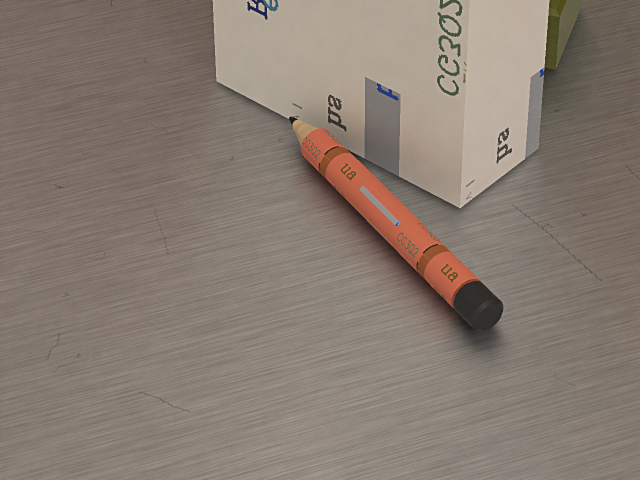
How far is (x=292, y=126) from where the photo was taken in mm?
632

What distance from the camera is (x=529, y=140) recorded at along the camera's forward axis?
0.62m

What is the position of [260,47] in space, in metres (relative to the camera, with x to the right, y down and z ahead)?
(-0.018, -0.058, 0.635)

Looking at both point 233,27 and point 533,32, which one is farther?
point 233,27

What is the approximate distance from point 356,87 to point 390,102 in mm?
13

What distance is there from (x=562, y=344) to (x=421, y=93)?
0.08 metres

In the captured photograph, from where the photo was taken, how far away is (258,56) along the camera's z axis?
637 millimetres

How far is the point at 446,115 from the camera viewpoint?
0.59m

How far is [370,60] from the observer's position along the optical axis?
60.3cm

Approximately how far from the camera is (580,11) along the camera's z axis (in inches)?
27.10

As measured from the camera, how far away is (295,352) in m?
0.56

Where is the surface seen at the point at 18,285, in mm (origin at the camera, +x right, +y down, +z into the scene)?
(-83, 13, 585)

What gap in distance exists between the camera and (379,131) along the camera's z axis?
2.022 ft

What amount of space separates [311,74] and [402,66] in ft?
0.13

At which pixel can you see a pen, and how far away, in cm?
[399, 227], 58.9 cm

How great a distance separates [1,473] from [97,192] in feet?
0.37

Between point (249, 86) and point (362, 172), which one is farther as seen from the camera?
point (249, 86)

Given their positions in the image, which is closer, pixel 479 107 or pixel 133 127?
pixel 479 107
